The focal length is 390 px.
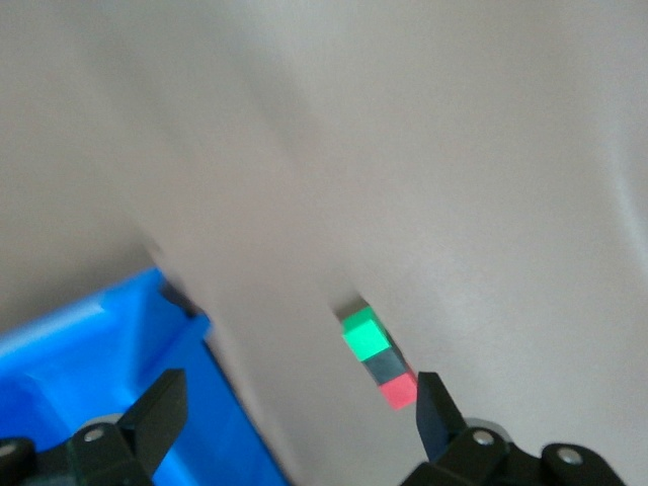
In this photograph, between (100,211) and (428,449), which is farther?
(100,211)

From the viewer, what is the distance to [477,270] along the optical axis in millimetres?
387

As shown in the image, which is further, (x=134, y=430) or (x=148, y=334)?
(x=148, y=334)

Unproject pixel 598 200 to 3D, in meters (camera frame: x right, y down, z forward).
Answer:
(0.251, -0.043, 0.358)

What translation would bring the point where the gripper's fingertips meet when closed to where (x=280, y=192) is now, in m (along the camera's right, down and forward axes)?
(-0.034, -0.115, 0.214)

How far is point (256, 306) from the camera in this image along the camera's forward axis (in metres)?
0.406

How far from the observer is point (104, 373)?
1.435 ft

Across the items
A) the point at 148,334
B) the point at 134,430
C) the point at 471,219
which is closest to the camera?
the point at 134,430

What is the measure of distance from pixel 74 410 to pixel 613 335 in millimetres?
588

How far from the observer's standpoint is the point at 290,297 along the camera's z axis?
403mm

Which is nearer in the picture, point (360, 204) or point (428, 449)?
point (428, 449)

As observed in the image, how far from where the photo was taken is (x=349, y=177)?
37.2 centimetres

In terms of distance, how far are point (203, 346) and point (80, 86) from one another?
0.274 m

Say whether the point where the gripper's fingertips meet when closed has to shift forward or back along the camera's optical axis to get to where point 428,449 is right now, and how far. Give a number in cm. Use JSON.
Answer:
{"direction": "back", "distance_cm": 3.2}

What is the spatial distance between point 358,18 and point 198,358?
0.339 metres

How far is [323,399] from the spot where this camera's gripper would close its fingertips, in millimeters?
286

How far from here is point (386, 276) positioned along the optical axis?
0.394 metres

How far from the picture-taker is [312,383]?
0.426 meters

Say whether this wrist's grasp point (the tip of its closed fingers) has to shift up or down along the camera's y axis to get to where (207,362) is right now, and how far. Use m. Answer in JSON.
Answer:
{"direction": "down", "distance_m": 0.051}

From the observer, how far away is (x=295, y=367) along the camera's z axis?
0.422 meters

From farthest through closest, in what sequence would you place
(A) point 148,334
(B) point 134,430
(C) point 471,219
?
1. (C) point 471,219
2. (A) point 148,334
3. (B) point 134,430

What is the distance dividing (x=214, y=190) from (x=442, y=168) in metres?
0.219

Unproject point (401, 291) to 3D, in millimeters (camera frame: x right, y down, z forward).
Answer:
(75, 44, 396)

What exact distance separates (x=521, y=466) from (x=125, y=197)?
15.58 inches

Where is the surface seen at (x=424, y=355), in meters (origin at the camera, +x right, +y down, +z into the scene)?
(0.102, 0.113, 0.408)

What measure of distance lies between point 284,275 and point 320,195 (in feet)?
0.292

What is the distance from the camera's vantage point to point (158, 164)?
0.378m
